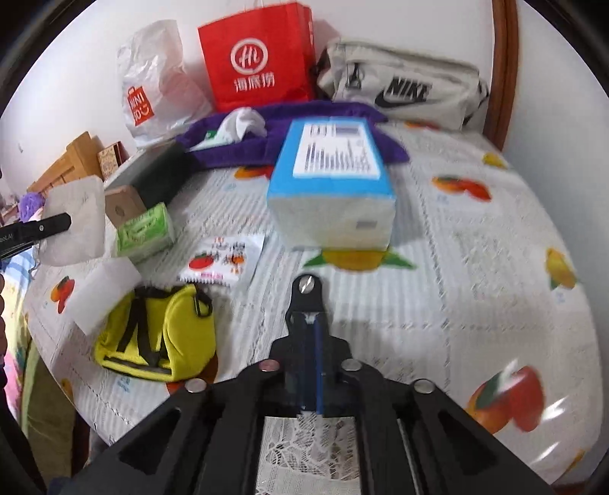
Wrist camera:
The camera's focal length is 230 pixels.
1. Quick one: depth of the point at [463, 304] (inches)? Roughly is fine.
Roughly 6 inches.
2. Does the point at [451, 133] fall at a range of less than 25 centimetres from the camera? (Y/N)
N
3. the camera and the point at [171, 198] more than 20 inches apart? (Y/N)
N
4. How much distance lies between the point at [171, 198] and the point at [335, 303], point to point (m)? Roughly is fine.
Around 0.26 metres.
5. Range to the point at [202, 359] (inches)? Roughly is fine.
Maybe 5 inches.
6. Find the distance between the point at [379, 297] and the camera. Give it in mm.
Roughly 158 millimetres.
